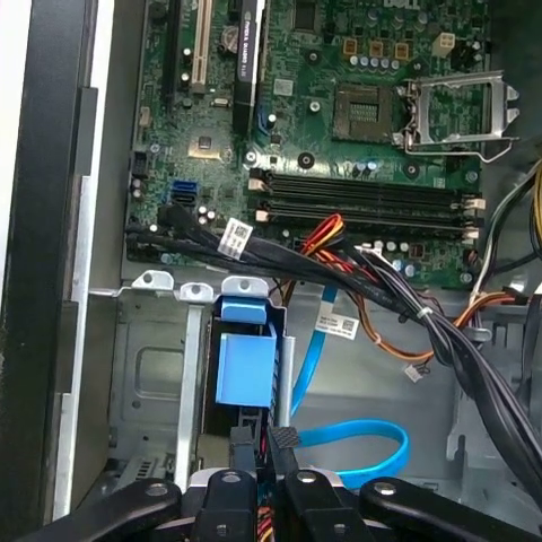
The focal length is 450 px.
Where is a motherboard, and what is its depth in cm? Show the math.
Pixel: (278, 104)
Opposite edges: (138, 114), (475, 145)
Size in the image = √((475 - 138)² + (145 - 114)²) = 338 px
Actual size ≈ 23.3 cm
Distance from the camera = focal length × actual size / size in the image = 450 × 23.3 / 338 = 31.0 cm
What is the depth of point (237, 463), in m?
0.131
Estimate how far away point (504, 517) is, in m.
0.271
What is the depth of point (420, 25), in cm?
31.8
